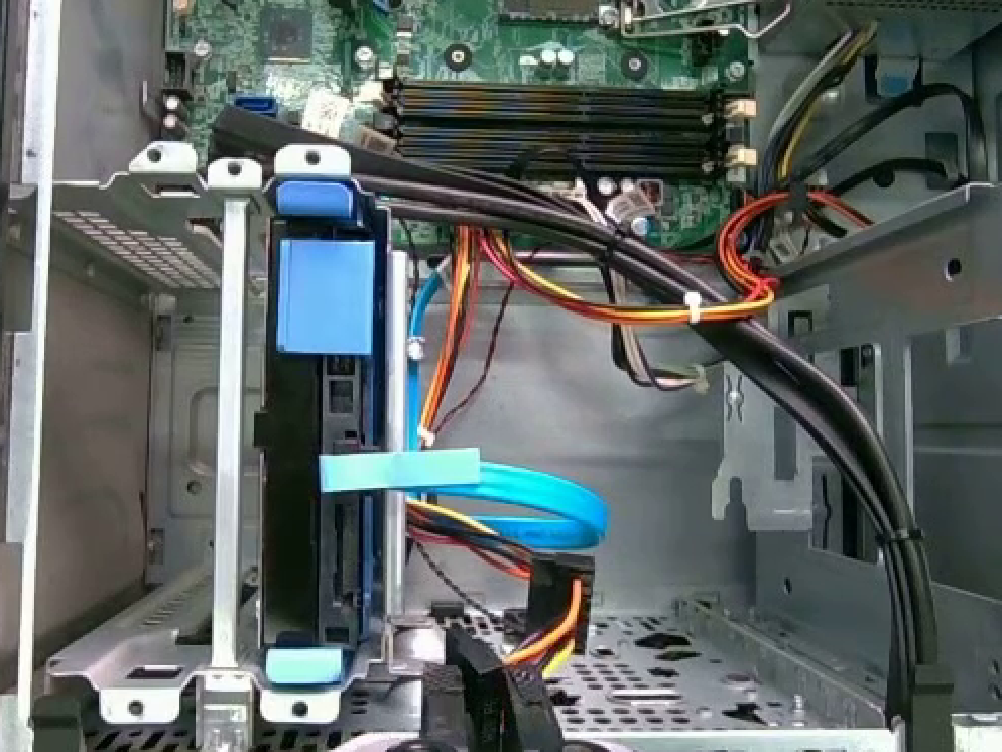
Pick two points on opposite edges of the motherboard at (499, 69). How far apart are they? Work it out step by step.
Physical span ~ 24.1 cm
Opposite edges: (168, 69), (748, 69)
Apparent span = 748 - 168 = 580 px
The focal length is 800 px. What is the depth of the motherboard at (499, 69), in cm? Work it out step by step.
Depth = focal length * physical span / apparent span = 800 * 24.1 / 580 = 33.2 cm
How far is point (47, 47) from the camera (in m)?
0.172
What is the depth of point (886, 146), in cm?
35.0
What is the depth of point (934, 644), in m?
0.198
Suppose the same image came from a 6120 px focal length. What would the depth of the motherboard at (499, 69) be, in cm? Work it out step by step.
Depth = focal length * physical span / apparent span = 6120 * 24.1 / 580 = 254.3 cm
